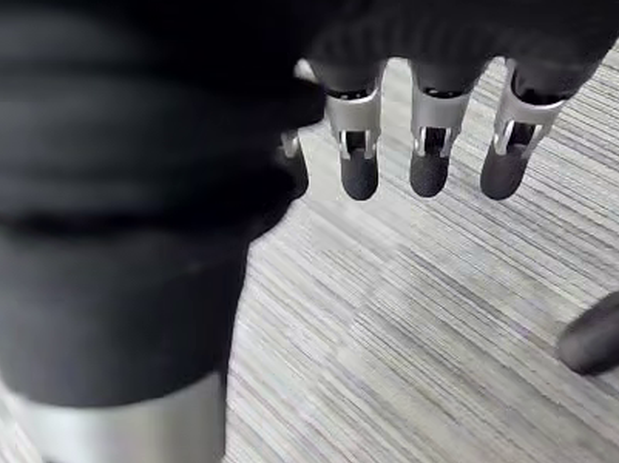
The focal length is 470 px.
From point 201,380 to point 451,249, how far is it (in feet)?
1.802

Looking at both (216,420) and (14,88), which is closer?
(14,88)

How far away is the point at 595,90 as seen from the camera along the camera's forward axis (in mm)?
537

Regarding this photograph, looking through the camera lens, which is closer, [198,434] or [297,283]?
[198,434]

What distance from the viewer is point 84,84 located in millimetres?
48

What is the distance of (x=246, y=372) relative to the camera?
0.693 metres

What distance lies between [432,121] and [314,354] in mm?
533

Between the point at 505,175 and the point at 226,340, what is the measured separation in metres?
0.128

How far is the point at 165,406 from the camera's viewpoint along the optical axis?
0.063 metres

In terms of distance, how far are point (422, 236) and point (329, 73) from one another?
508 millimetres

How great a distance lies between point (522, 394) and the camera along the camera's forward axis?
1.672ft

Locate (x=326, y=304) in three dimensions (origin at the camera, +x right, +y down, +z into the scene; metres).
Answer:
(0.024, 0.103, 0.648)

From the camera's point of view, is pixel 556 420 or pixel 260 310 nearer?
pixel 556 420

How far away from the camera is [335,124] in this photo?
0.156m

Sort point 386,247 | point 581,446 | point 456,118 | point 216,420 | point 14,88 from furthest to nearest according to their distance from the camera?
point 386,247 → point 581,446 → point 456,118 → point 216,420 → point 14,88

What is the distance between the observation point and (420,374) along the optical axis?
1.864 feet

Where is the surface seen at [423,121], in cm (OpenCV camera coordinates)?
(3.7, -3.6, 15.5)

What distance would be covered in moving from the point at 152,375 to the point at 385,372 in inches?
22.32

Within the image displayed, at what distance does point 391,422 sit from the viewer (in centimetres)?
57.5

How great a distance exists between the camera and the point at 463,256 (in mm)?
570

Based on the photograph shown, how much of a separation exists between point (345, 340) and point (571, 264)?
0.977ft

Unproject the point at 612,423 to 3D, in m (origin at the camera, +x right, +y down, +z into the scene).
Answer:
(0.330, 0.208, 0.463)

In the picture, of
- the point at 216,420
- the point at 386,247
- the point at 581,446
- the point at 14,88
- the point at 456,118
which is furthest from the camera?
the point at 386,247
